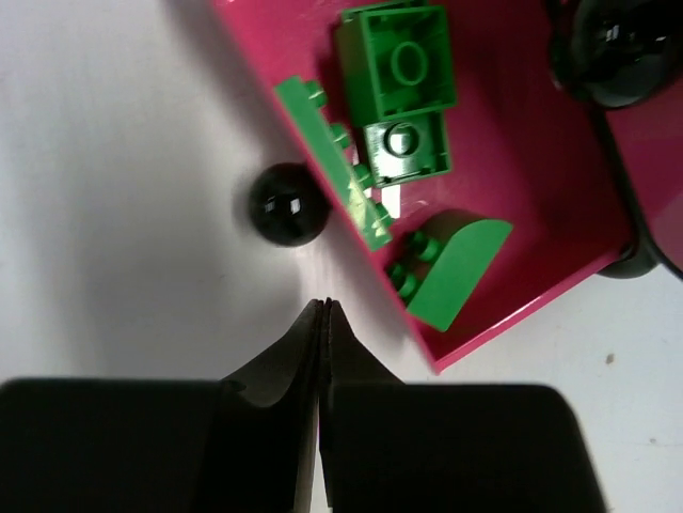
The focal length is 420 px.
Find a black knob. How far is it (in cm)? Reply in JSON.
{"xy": [286, 203], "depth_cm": 14.3}
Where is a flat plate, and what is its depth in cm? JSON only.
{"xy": [336, 160], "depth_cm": 13.7}
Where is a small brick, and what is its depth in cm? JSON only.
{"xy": [406, 148], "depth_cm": 16.1}
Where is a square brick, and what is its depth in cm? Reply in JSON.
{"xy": [397, 59], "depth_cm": 14.4}
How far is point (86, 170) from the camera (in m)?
0.155
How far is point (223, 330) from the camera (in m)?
0.180
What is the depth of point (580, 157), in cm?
18.4
